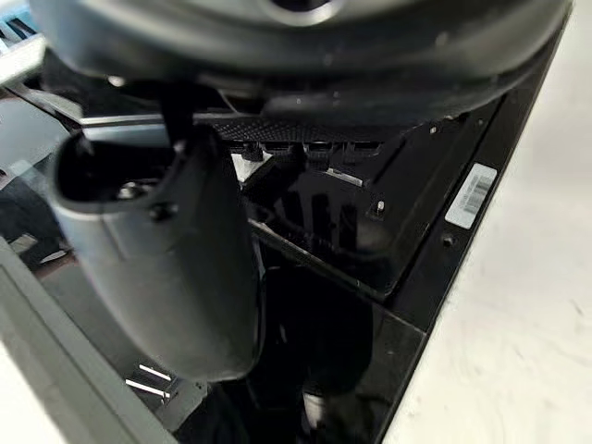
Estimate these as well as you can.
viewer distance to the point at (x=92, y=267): 4.7 cm.
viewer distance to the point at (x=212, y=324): 6.1 cm.
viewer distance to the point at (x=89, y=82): 4.8 cm.
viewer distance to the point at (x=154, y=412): 10.2 cm.
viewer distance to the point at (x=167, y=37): 4.0 cm.
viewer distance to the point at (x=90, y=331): 11.8 cm.
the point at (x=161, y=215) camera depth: 4.4 cm.
